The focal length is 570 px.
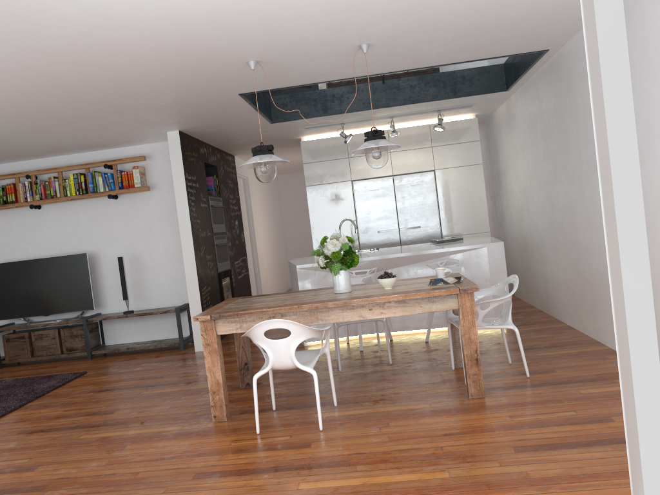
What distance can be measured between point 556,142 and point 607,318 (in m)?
1.71

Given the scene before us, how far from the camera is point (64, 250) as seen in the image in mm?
7161

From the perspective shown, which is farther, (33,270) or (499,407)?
(33,270)

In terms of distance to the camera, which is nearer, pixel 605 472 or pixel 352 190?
pixel 605 472

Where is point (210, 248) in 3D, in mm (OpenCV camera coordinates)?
(-1477, 12, 7062)

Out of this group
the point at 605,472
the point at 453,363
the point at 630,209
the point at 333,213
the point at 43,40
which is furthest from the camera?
the point at 333,213

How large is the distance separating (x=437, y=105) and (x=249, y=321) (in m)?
4.06

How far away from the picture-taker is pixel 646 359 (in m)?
1.80

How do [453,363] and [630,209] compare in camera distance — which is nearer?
[630,209]

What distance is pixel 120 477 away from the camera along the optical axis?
313 cm

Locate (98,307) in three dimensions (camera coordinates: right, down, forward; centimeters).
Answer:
(-289, 75, 716)

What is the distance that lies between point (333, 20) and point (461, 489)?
2.76 m

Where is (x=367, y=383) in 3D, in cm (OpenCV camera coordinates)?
(29, 104, 439)

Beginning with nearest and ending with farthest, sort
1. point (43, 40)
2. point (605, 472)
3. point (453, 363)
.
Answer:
1. point (605, 472)
2. point (43, 40)
3. point (453, 363)

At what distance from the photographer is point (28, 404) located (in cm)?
500

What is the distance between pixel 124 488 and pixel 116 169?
15.6 feet

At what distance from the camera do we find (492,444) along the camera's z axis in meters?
2.97

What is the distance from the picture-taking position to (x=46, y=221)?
7166 mm

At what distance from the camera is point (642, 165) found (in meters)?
3.66

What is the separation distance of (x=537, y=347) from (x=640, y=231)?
3.31m

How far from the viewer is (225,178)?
819 cm

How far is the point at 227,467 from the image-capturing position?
10.1 feet

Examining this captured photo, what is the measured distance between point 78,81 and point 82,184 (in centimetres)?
297
